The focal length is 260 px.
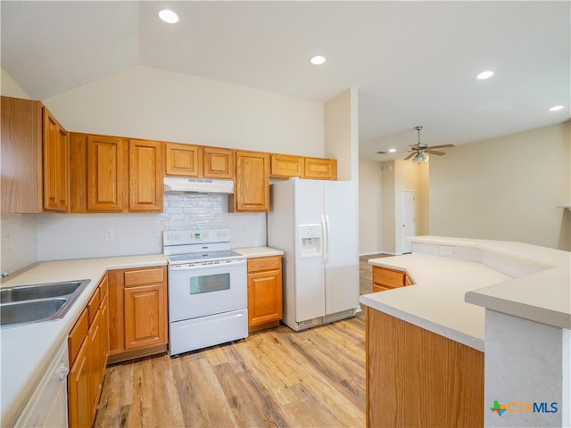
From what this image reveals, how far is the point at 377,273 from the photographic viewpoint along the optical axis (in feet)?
7.71

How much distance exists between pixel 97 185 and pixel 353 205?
2.76 metres

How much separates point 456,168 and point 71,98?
7376mm

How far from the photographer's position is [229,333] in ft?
8.93

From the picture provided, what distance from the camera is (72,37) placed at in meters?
1.92

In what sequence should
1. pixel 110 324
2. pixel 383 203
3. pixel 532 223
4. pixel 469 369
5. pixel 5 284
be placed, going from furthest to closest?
pixel 383 203, pixel 532 223, pixel 110 324, pixel 5 284, pixel 469 369

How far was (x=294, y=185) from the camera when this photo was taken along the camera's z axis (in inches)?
116

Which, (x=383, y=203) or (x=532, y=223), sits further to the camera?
(x=383, y=203)

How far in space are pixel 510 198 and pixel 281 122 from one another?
16.9 ft

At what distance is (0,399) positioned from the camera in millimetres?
697

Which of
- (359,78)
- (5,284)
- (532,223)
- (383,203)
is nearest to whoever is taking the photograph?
(5,284)

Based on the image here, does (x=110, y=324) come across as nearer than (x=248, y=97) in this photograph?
Yes

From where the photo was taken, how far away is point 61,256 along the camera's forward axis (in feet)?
8.45

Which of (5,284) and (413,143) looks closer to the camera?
(5,284)

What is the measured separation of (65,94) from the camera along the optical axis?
2621mm

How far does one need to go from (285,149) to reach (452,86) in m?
2.30

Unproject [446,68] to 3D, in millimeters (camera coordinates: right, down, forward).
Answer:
(1797, -1628, 2953)

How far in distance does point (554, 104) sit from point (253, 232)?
4888 mm

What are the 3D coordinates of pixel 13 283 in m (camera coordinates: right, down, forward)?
(-1.74, 0.45, 1.70)

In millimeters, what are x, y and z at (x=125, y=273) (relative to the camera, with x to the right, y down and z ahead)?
(-1411, 523, 2332)

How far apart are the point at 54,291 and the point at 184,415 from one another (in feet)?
3.91

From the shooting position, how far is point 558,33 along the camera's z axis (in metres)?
2.37

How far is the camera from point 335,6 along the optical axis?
2.03 meters
